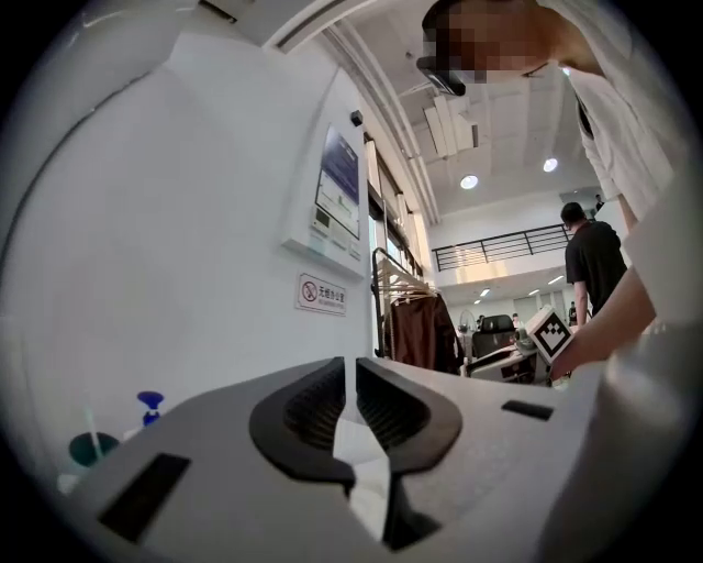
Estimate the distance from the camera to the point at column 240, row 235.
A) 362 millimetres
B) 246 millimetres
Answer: A)
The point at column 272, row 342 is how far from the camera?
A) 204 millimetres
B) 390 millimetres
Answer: B)
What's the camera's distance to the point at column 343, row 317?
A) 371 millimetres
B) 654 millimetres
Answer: B)
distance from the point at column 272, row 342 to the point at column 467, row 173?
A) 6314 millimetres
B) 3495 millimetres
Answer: A)
